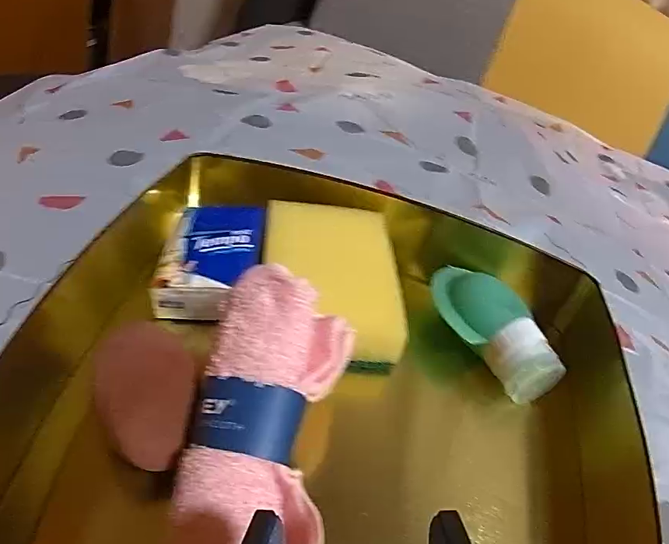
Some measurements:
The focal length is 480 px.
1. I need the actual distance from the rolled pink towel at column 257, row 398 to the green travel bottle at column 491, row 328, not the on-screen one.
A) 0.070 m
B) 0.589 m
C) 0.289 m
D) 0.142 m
D)
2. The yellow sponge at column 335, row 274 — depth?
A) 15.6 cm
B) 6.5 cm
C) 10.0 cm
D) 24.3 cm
D)
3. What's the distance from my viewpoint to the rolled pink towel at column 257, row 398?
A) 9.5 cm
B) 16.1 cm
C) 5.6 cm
B)
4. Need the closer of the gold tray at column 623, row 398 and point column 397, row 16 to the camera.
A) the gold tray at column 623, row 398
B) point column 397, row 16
A)
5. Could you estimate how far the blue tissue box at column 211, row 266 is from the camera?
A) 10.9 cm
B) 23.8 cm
B)
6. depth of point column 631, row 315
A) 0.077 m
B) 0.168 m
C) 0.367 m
C)
